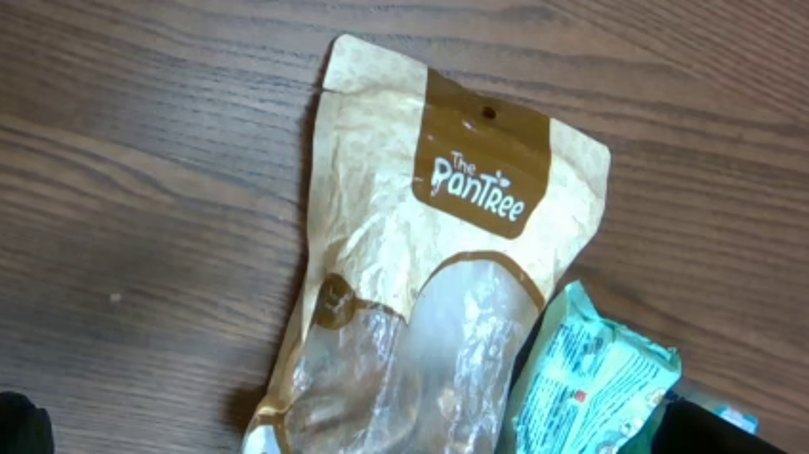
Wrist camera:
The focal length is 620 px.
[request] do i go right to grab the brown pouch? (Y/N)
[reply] Y
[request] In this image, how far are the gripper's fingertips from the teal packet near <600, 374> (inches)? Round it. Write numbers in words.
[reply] nine inches
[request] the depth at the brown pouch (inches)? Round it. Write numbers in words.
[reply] ten inches
